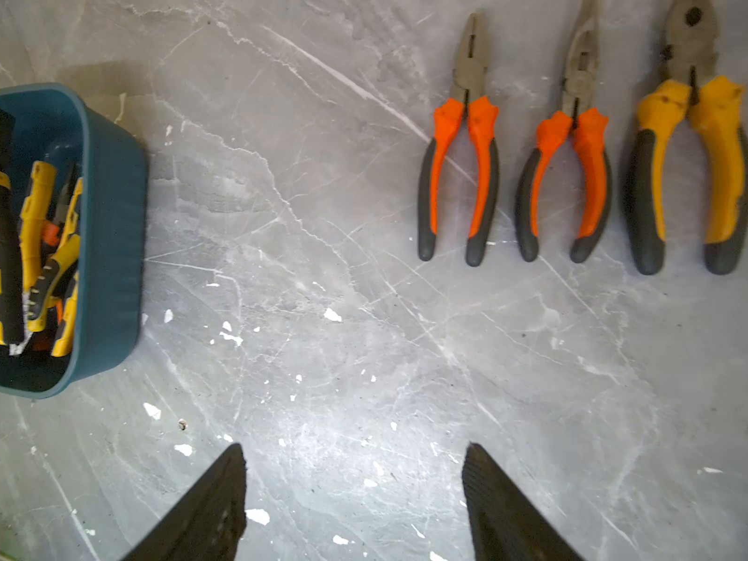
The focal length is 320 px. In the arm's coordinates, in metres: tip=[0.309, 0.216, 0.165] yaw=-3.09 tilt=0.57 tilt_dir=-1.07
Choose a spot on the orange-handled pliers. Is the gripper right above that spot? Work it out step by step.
Orange-handled pliers: at (467, 90)
Where the gripper would land: (404, 361)
Error right in the picture ~ 0.047 m
Error up in the picture ~ 0.186 m
Picture right, in the arm's axes = (cos(yaw), sin(yaw)) = (cos(-3.09), sin(-3.09)) = (-0.999, -0.052)
Picture up, in the arm's axes = (-sin(yaw), cos(yaw)) = (0.052, -0.999)
Move = error right * picture right + error up * picture up = 0.047 * (-0.999, -0.052) + 0.186 * (0.052, -0.999) = (-0.037, -0.188) m
Goal = tip + move = (0.309, 0.216) + (-0.037, -0.188) = (0.272, 0.028) m
Length of the move = sqrt((-0.037)**2 + (-0.188)**2) = 0.192 m
Lined up (within 0.02 m)? 0.192 >= 0.02, so no
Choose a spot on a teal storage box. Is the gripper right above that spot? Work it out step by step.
Teal storage box: at (62, 133)
Where the gripper would land: (404, 361)
Error right in the picture ~ -0.343 m
Error up in the picture ~ 0.202 m
Picture right, in the arm's axes = (cos(yaw), sin(yaw)) = (cos(-3.09), sin(-3.09)) = (-0.999, -0.052)
Picture up, in the arm's axes = (-sin(yaw), cos(yaw)) = (0.052, -0.999)
Move = error right * picture right + error up * picture up = -0.343 * (-0.999, -0.052) + 0.202 * (0.052, -0.999) = (0.353, -0.184) m
Goal = tip + move = (0.309, 0.216) + (0.353, -0.184) = (0.662, 0.032) m
Length of the move = sqrt(0.353**2 + (-0.184)**2) = 0.398 m
Lined up (within 0.02 m)? 0.398 >= 0.02, so no
